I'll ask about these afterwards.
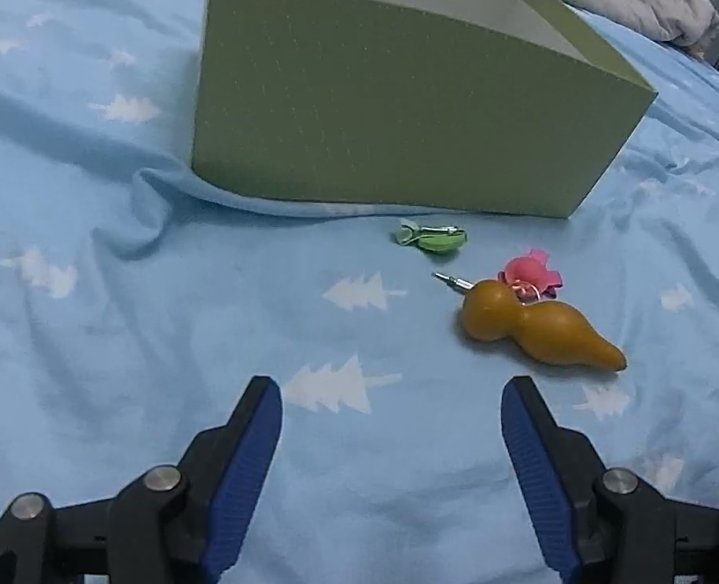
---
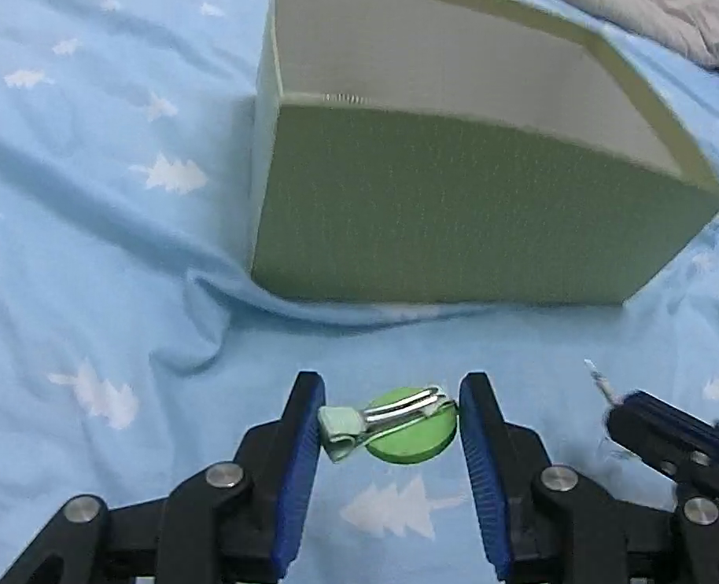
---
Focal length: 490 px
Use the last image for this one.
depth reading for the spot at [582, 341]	25.6 centimetres.
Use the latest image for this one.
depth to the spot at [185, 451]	16.3 centimetres.
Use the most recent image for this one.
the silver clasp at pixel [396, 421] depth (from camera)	11.7 centimetres.
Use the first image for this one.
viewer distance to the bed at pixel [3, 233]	17.8 centimetres.
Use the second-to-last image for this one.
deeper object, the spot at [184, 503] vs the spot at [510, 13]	The spot at [510, 13].
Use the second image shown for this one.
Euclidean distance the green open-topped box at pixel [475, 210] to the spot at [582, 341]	12.0 centimetres.
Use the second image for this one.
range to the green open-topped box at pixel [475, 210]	19.1 centimetres.
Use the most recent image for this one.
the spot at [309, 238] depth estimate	19.0 centimetres.
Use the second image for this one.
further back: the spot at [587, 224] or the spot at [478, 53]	The spot at [478, 53].
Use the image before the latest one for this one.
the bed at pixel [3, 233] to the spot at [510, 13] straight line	38.5 centimetres.
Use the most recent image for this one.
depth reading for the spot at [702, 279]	31.2 centimetres.
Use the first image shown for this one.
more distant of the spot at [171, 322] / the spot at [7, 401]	The spot at [171, 322].
